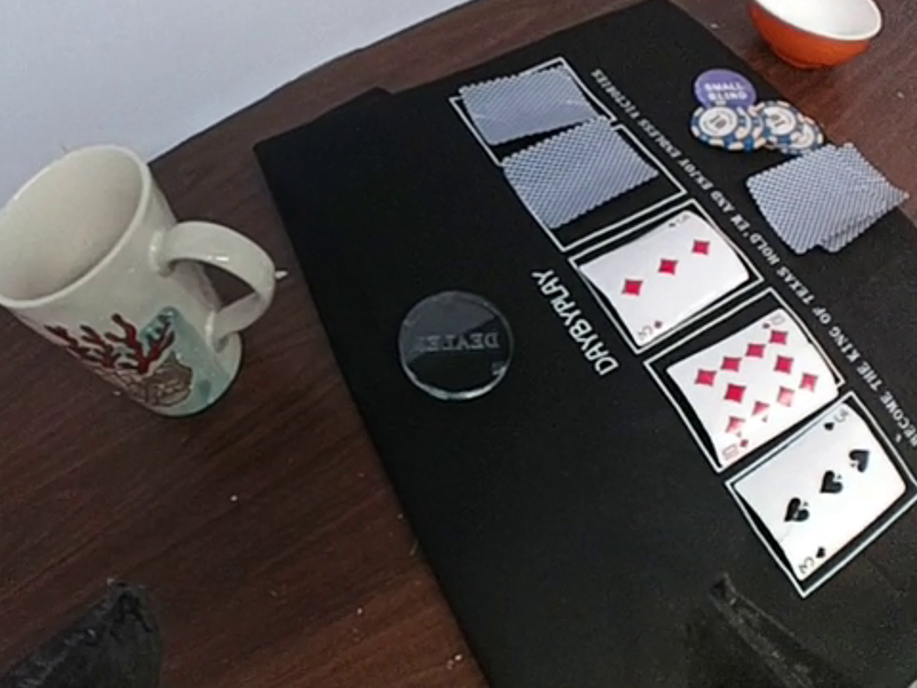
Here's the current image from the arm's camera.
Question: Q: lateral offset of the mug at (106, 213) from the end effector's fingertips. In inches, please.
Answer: 6.3 to the left

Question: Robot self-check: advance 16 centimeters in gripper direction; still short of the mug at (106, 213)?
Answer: Yep.

